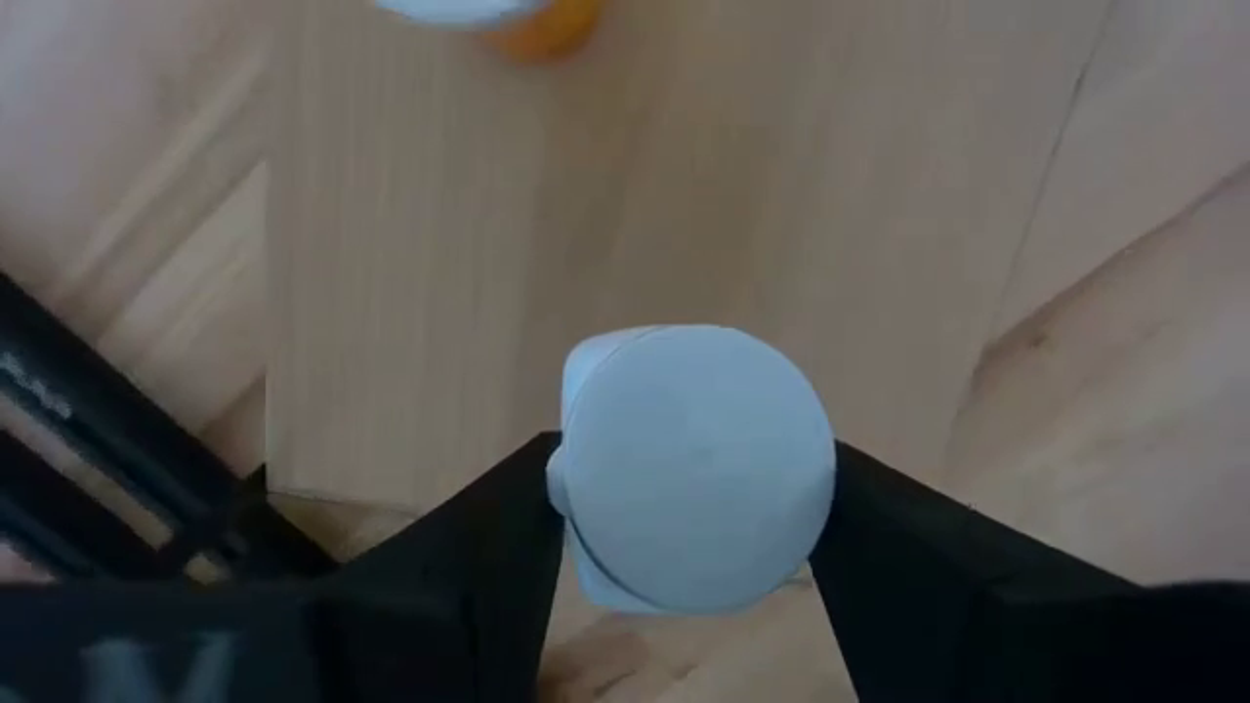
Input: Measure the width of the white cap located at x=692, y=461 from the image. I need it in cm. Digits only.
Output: 4.0
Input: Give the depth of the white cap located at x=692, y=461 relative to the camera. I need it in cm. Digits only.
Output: 8.5
